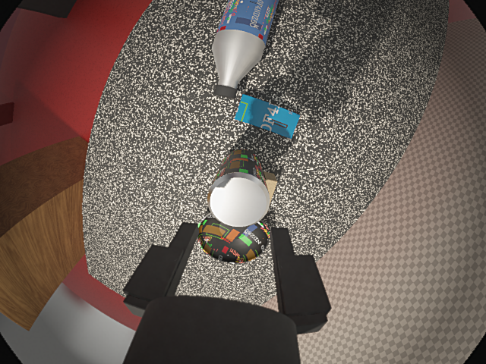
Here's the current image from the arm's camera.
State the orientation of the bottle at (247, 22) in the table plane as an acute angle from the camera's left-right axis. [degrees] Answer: 76°
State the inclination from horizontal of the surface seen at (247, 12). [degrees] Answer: 3°
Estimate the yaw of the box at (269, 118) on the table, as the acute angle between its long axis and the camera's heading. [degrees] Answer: 74°
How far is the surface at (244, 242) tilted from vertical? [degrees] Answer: 64°
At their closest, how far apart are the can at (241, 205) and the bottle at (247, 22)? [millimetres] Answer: 77 mm
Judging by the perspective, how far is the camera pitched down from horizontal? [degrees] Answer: 68°
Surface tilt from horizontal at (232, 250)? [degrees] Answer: 35°
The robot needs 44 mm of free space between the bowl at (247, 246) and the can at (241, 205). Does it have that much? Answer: No
